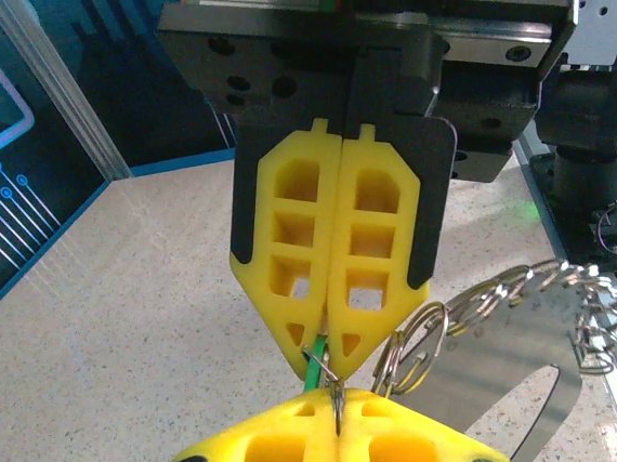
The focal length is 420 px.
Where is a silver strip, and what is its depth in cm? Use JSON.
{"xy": [24, 26], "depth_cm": 67.3}
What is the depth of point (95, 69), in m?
0.730
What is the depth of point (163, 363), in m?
0.416
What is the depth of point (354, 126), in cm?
9.7
